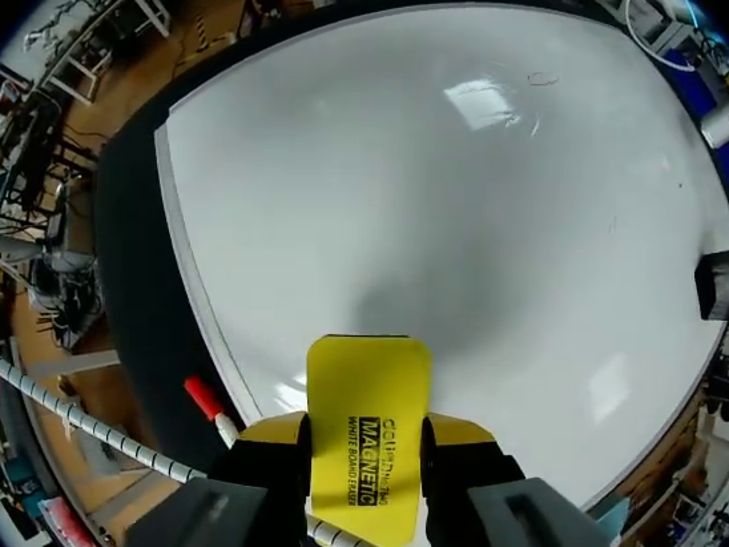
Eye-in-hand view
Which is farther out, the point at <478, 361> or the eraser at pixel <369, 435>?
The point at <478, 361>
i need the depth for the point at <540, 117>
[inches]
7.4 in
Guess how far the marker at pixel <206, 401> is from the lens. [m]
0.175 m
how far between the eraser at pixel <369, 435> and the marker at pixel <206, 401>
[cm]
15.6 cm
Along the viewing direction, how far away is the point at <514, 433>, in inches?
6.3 in
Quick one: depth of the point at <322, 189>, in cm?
19.1 cm
